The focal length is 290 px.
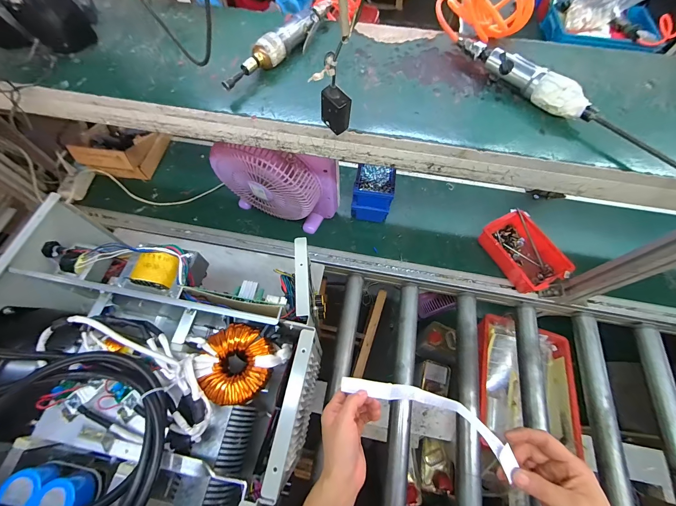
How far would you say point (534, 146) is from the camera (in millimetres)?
414

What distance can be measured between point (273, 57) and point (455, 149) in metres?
0.325

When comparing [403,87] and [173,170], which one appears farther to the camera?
[173,170]

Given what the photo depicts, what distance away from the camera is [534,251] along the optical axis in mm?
752

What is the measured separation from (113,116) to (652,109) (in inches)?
34.16

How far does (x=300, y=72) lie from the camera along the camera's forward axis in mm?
486

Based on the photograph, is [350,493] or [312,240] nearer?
[350,493]

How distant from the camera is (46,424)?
43.2cm

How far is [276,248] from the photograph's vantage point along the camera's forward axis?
79.1 cm

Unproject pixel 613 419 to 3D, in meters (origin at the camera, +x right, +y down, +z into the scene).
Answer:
(0.588, 0.356, 0.609)

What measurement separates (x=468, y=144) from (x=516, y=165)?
79 millimetres

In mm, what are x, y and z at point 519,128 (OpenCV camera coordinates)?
(274, -189, 432)

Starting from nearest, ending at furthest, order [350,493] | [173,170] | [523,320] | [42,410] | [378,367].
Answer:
[350,493], [42,410], [523,320], [173,170], [378,367]

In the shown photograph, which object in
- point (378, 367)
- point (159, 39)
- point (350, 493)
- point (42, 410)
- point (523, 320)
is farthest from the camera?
point (378, 367)

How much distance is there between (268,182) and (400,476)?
0.672 metres

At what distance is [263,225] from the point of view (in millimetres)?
815

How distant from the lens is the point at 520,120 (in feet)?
1.434

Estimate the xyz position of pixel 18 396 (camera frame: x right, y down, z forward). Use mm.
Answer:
(-449, 201, 401)

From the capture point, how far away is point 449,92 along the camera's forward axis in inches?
18.20

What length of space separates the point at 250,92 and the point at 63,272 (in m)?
0.454

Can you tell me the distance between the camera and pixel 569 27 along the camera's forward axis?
1.094 metres

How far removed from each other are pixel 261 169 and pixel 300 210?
13.6 cm

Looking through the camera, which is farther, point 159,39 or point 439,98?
point 159,39
